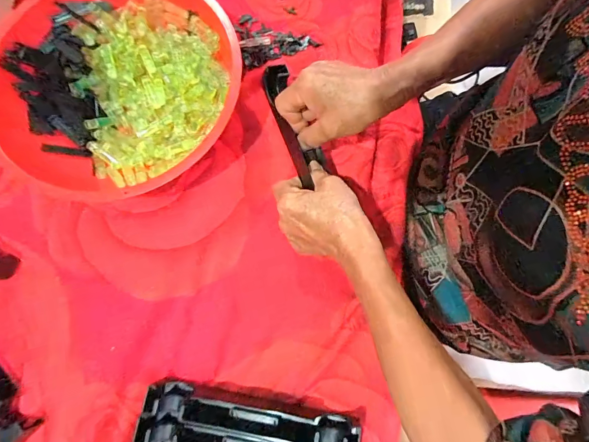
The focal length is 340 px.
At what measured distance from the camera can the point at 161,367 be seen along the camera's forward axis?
362 millimetres

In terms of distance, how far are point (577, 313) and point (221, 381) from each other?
305 millimetres

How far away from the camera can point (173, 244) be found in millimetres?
383

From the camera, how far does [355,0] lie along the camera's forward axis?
427 millimetres

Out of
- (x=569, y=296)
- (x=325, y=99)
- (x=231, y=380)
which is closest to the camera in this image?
(x=569, y=296)

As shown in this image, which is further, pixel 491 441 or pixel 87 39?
pixel 87 39

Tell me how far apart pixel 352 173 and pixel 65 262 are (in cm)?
32.3

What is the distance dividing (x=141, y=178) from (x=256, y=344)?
0.678 ft

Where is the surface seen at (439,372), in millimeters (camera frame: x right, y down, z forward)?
(103, 105, 234)

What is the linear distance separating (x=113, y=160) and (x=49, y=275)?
0.454 feet

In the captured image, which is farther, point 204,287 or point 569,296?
point 204,287

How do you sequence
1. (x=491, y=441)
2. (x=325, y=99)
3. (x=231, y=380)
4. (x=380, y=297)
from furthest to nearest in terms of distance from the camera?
(x=231, y=380), (x=325, y=99), (x=380, y=297), (x=491, y=441)

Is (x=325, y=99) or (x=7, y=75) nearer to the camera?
(x=325, y=99)

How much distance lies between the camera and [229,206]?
383mm

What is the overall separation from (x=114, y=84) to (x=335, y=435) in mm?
429

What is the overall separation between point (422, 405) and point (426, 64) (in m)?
0.27

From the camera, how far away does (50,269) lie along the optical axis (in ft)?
1.32

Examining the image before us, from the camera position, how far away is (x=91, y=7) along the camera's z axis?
1.295 ft

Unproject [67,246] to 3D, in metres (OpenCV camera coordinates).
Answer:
(-0.238, 0.026, 0.401)

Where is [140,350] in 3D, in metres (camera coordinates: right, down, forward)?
(-0.151, 0.128, 0.371)

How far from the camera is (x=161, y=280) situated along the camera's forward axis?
378 millimetres

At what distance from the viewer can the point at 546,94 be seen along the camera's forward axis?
0.21 meters

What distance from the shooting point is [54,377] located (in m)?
0.39
